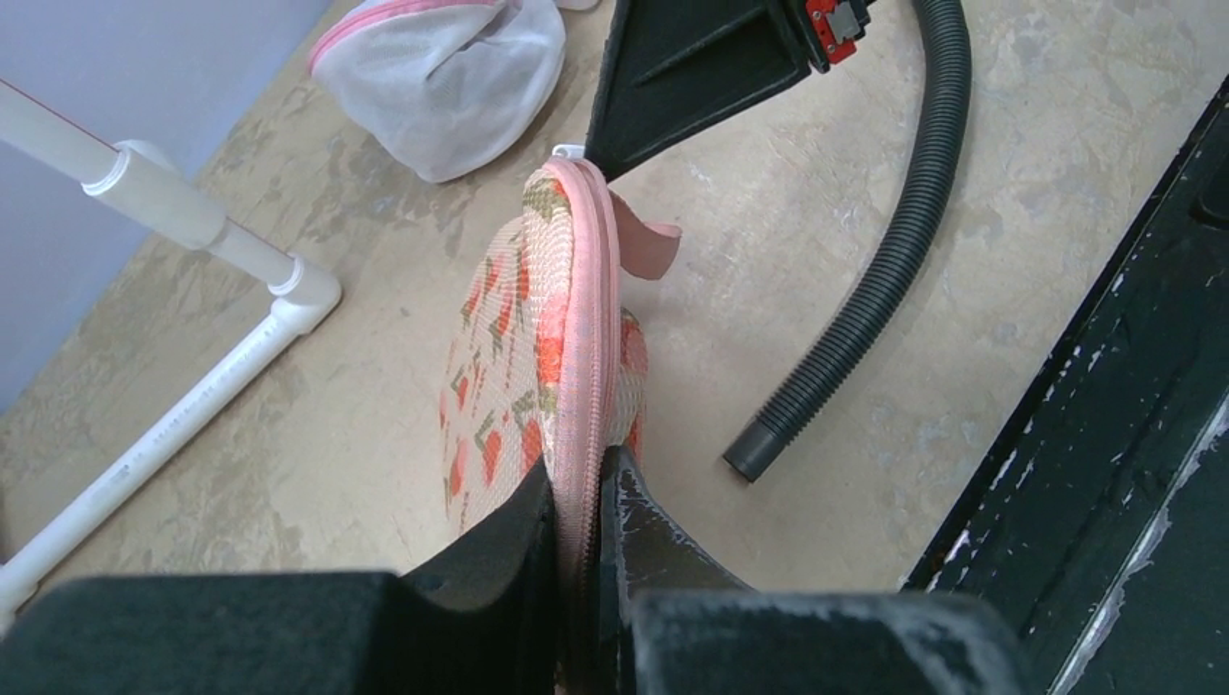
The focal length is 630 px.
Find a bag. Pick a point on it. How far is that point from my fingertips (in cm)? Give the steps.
Where the fingertips would meet: at (591, 458), depth ≈ 14.8 cm
Bag: at (436, 68), depth ≈ 39.7 cm
Ahead = object depth - fingertip depth = 39.7 - 14.8 = 24.9 cm
Right of the fingertips ≈ -11.2 cm
Down from the fingertips ≈ -20.8 cm
Total distance = √(ahead² + right² + down²) = √(24.9² + (-11.2)² + (-20.8)²) = 34.3 cm
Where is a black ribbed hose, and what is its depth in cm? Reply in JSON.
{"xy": [860, 322], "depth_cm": 33.0}
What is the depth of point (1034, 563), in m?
0.287
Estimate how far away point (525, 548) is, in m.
0.087
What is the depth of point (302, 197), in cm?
54.3
